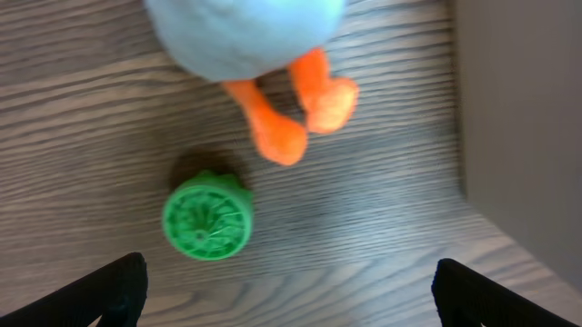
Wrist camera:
- Is the green ridged plastic wheel narrow enough to fit between gripper fingers opened all the way to 4.2 inches?
= yes
- Quick one: is the green ridged plastic wheel farther from the lens than the duck, or closer?
= farther
- The green ridged plastic wheel is the goal: which vertical direction on screen gets the duck there?
= down
